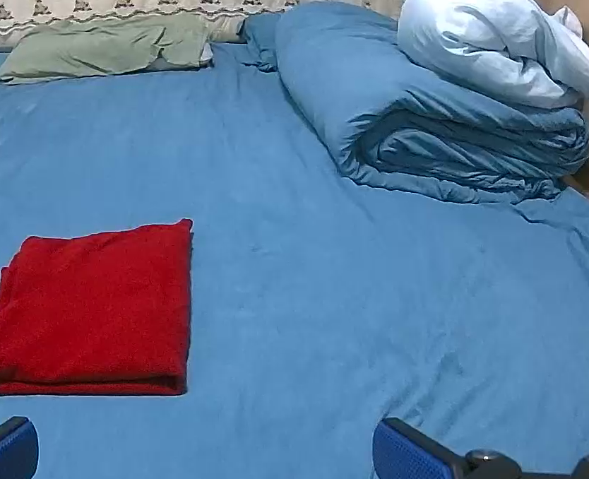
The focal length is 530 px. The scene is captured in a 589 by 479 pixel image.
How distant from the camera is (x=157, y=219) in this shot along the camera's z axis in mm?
821

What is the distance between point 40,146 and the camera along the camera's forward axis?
1.079 m

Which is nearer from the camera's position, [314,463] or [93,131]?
[314,463]

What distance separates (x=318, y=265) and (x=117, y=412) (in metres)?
0.367

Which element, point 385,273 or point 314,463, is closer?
point 314,463

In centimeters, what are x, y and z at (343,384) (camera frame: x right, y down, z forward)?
(5.3, 14.9, 54.2)

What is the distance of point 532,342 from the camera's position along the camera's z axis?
64.9cm

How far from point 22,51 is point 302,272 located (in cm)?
143.9

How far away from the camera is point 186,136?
116.8 cm

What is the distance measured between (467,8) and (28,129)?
1003mm

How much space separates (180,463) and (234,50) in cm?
163.4

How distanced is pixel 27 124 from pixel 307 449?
1.114 m

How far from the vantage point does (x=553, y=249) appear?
881 mm

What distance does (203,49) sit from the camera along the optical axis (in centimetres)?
171.2

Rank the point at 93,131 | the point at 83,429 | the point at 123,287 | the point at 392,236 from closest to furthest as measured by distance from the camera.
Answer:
1. the point at 83,429
2. the point at 123,287
3. the point at 392,236
4. the point at 93,131

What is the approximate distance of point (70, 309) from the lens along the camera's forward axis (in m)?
0.579

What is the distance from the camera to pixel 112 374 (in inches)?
19.67

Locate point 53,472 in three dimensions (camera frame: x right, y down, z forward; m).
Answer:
(-0.205, 0.198, 0.392)

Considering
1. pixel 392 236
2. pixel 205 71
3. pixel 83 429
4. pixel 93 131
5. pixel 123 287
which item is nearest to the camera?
pixel 83 429

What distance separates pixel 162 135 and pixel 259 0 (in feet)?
2.975

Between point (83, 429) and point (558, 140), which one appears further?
point (558, 140)

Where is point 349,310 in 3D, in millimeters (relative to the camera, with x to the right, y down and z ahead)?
(69, 87, 660)

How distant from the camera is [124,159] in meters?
1.031
